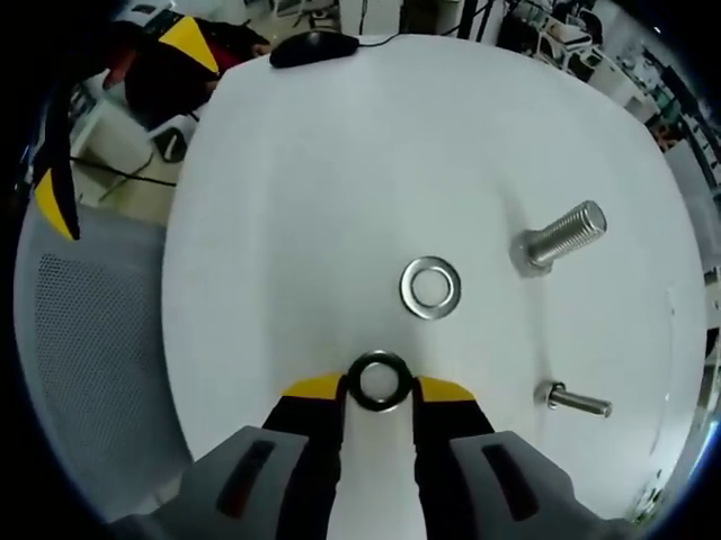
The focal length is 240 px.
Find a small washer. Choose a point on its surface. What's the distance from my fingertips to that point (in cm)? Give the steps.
Where the fingertips would meet: pixel (375, 383), depth ≈ 12.5 cm
Small washer: pixel (419, 264), depth ≈ 13.2 cm
Forward = object depth - fingertip depth = 13.2 - 12.5 = 0.7 cm
Right of the fingertips ≈ 2.4 cm
Down from the fingertips ≈ -6.7 cm
Total distance = √(forward² + right² + down²) = √(0.7² + 2.4² + (-6.7)²) = 7.2 cm
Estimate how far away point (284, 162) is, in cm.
15.2
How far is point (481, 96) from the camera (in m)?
0.169
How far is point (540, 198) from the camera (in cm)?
14.2
